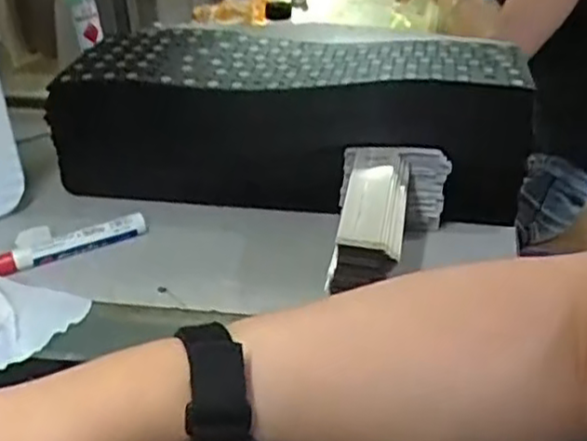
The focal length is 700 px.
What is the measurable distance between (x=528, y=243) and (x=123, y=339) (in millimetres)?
987

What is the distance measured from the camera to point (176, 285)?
19.75 inches

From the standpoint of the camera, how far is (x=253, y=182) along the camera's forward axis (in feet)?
2.041

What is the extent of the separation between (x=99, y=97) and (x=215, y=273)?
0.182 meters

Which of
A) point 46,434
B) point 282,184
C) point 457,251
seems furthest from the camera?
point 282,184

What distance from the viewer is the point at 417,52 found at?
0.576 metres

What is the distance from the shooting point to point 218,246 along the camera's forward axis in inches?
21.53

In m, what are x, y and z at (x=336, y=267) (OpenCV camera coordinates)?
(0.027, 0.030, 0.449)

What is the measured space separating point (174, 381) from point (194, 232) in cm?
28.5

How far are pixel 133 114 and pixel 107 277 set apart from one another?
0.157 metres

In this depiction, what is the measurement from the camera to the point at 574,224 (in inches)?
52.63

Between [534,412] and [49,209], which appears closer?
[534,412]

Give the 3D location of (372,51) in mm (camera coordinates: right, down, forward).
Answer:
(66, -141, 589)

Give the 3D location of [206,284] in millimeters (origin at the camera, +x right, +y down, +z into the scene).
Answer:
(-62, 45, 501)

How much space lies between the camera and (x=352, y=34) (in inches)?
36.16

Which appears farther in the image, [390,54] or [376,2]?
[376,2]

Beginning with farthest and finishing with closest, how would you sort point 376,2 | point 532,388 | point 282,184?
point 376,2 > point 282,184 > point 532,388

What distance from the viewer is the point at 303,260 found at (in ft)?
1.709

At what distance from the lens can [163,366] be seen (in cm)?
29.8

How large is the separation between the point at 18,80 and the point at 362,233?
2.387 feet

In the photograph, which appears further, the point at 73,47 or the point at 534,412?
the point at 73,47

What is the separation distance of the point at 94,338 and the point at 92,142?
0.726 feet

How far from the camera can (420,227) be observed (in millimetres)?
538
